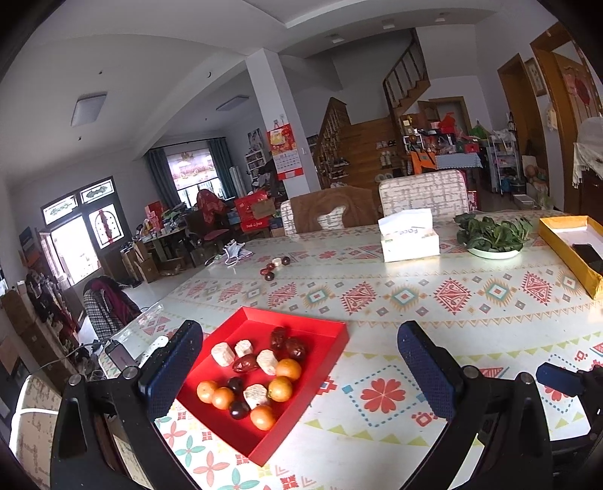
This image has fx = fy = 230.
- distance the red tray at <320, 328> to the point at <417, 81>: 516 cm
